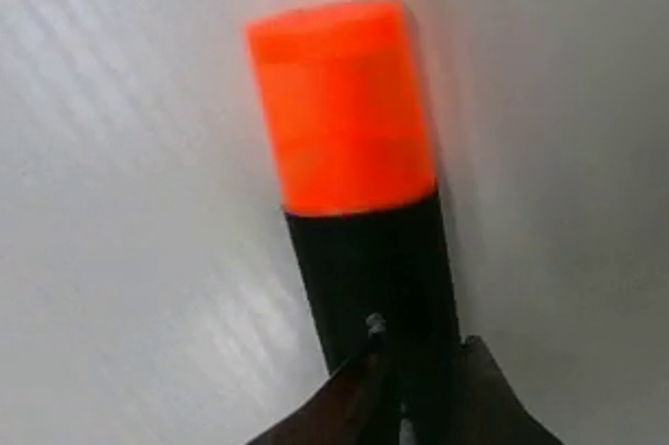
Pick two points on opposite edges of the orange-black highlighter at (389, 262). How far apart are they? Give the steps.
Actual span ≈ 2.7 cm
Endpoints: (303, 281), (446, 250)
Span in pixels = √((446 - 303)² + (281 - 250)²) = 146 px
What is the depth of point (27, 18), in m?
0.148
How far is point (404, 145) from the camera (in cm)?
14.5
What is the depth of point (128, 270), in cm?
16.7
